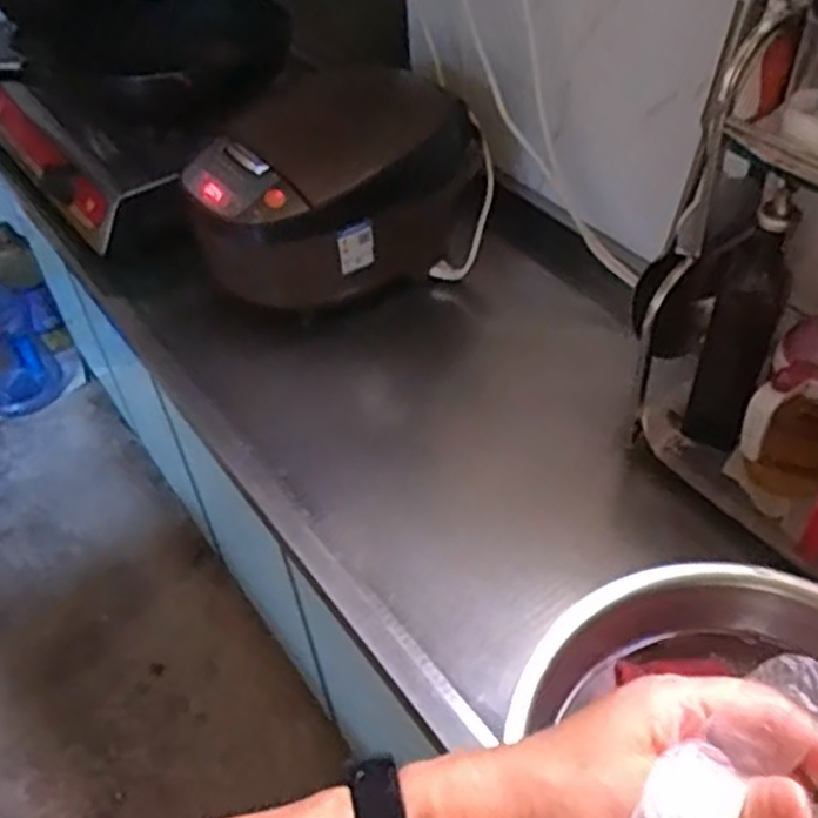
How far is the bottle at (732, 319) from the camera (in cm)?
79.4
